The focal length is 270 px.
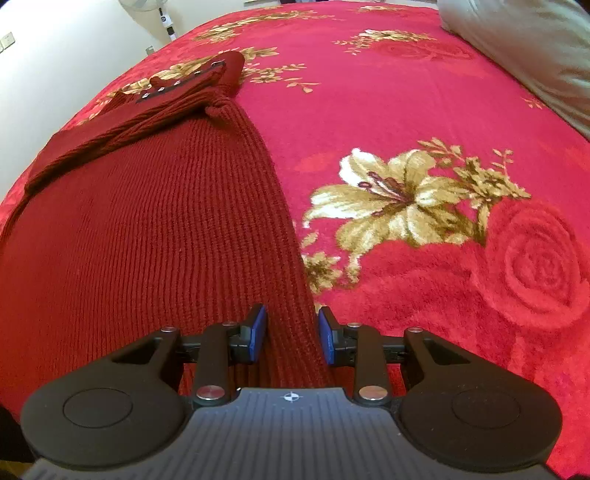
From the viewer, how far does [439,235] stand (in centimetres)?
18.4

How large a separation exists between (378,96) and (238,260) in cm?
28.8

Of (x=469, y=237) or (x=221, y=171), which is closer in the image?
(x=469, y=237)

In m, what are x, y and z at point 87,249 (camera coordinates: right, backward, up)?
(-0.177, -0.193, -0.002)

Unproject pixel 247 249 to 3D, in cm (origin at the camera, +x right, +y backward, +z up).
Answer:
(-2.7, -16.9, -0.1)

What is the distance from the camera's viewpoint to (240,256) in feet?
0.55

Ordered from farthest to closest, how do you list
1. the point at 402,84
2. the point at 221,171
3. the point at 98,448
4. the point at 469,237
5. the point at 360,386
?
the point at 402,84
the point at 221,171
the point at 469,237
the point at 360,386
the point at 98,448

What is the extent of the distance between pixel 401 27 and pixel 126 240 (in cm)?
87.9

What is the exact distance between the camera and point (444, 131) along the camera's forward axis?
10.00 inches

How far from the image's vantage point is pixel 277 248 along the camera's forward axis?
165mm

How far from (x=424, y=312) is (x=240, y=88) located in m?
0.39

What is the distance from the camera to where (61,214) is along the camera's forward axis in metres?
0.26

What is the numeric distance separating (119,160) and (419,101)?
1.309 ft

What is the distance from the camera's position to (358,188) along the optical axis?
0.22 meters

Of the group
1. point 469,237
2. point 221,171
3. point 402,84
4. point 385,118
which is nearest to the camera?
point 469,237

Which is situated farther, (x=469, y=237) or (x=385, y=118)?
(x=385, y=118)

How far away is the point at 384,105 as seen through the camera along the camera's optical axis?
0.29 m

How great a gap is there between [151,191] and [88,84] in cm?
178.0

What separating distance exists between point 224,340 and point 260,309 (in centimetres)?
3.9

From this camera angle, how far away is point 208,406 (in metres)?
0.05

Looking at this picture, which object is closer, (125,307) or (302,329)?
(302,329)

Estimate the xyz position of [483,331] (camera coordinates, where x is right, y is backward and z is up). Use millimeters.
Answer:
(124, -141, -54)

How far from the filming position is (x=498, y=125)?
26.2cm
